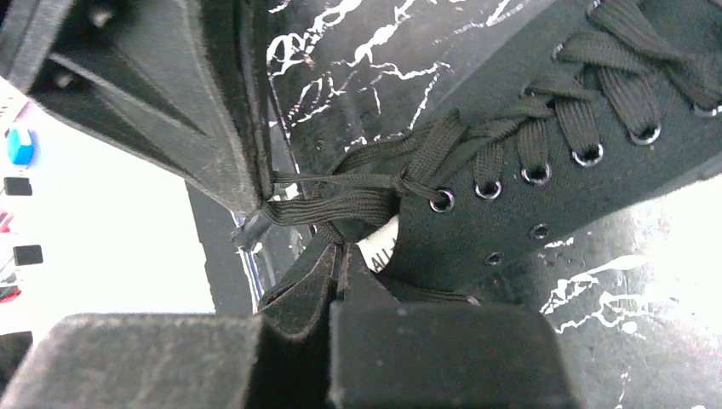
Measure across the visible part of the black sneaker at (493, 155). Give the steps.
True size ~ 7.4 cm
Edges: (459, 85), (539, 247)
Size in pixels = sqrt((539 - 459)**2 + (247 - 85)**2) = 181 px
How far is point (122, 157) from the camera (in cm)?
39.3
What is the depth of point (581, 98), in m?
0.120
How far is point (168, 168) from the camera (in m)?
0.134
